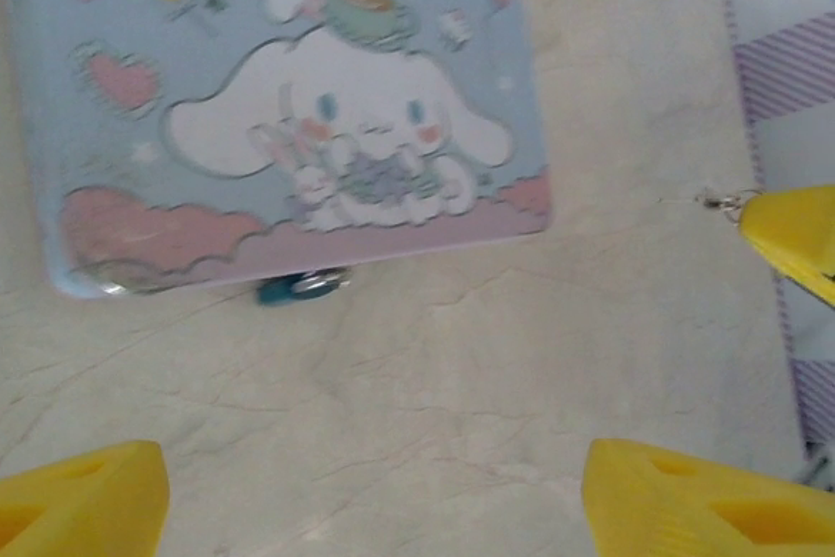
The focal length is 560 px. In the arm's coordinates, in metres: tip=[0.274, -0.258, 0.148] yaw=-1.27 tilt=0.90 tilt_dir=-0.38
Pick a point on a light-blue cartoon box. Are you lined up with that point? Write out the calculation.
Light-blue cartoon box: at (269, 94)
Where the gripper would land if lowered vertically: (141, 418)
Error right in the picture ≈ 0.004 m
Error up in the picture ≈ 0.089 m
Picture right, in the arm's axes = (cos(yaw), sin(yaw)) = (cos(-1.27), sin(-1.27)) = (0.296, -0.955)
Picture up, in the arm's axes = (-sin(yaw), cos(yaw)) = (0.955, 0.296)
Move = error right × picture right + error up × picture up = 0.004 × (0.296, -0.955) + 0.089 × (0.955, 0.296) = (0.086, 0.023) m
Goal = tip + move = (0.274, -0.258) + (0.086, 0.023) = (0.360, -0.235) m
Distance to move = √(0.086² + 0.023²) = 0.089 m
Lined up (within 0.02 m)? 0.089 ≥ 0.02, so no
